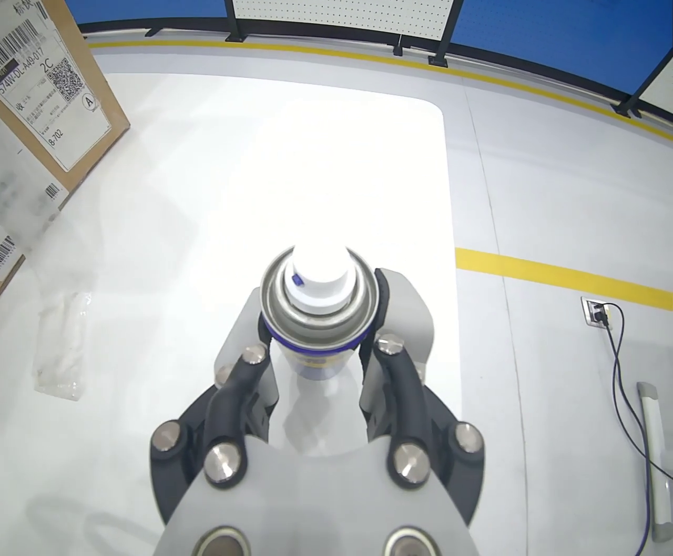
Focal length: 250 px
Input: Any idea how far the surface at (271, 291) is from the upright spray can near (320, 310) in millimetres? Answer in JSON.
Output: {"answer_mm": 20}
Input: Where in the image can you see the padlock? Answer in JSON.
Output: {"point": null}
